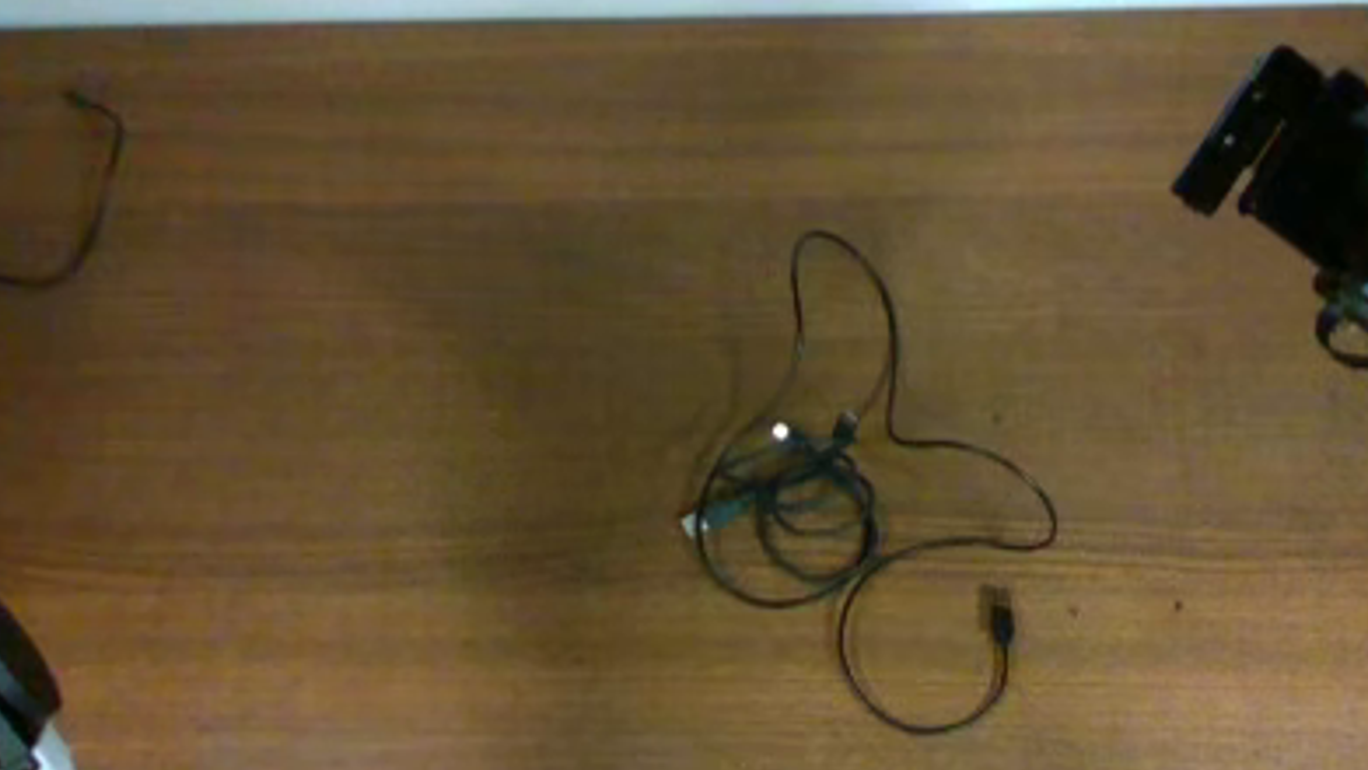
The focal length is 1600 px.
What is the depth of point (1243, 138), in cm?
62.6
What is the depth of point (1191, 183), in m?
0.631
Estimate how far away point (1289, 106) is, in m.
0.628
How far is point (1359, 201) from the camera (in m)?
0.590
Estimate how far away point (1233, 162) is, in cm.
63.3
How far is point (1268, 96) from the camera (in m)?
0.626
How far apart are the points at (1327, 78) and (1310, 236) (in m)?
0.060
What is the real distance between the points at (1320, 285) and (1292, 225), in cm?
3.8
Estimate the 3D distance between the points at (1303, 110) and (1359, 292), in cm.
7.3
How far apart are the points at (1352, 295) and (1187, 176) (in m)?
0.079
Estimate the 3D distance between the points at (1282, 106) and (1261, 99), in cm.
0.9
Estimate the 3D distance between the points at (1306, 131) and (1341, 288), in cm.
6.3
